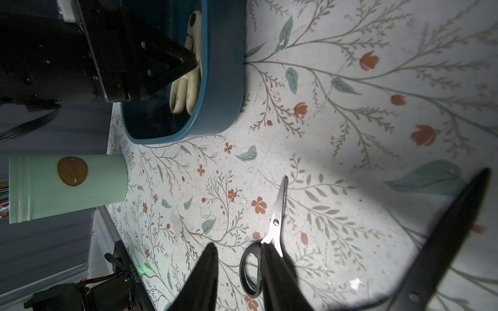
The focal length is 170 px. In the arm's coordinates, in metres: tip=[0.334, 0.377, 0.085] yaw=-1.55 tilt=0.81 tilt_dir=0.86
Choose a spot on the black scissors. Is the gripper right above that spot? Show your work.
Black scissors: pixel (251, 288)
Where the gripper would land: (294, 217)
Offset right in the image ≈ -0.047 m
Offset up in the image ≈ -0.077 m
Image right, in the arm's axes = (cos(yaw), sin(yaw)) = (cos(-1.55), sin(-1.55)) = (0.021, -1.000)
Image up, in the arm's axes = (-sin(yaw), cos(yaw)) = (1.000, 0.021)
Move = offset right × image right + offset up × image up = -0.047 × (0.021, -1.000) + (-0.077) × (1.000, 0.021) = (-0.078, 0.045) m
Goal = tip + move = (0.334, 0.377) + (-0.078, 0.045) = (0.256, 0.422) m
Length of the move = √((-0.078)² + 0.045²) = 0.090 m
Lined up (within 0.02 m)? 0.090 ≥ 0.02, so no
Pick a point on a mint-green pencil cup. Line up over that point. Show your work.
Mint-green pencil cup: pixel (56, 185)
Where the gripper would land: (294, 217)
Offset right in the image ≈ -0.365 m
Offset up in the image ≈ 0.005 m
Image right, in the arm's axes = (cos(yaw), sin(yaw)) = (cos(-1.55), sin(-1.55)) = (0.021, -1.000)
Image up, in the arm's axes = (-sin(yaw), cos(yaw)) = (1.000, 0.021)
Move = offset right × image right + offset up × image up = -0.365 × (0.021, -1.000) + 0.005 × (1.000, 0.021) = (-0.003, 0.365) m
Goal = tip + move = (0.334, 0.377) + (-0.003, 0.365) = (0.331, 0.742) m
Length of the move = √((-0.003)² + 0.365²) = 0.365 m
Lined up already (within 0.02 m)? 0.365 ≥ 0.02, so no
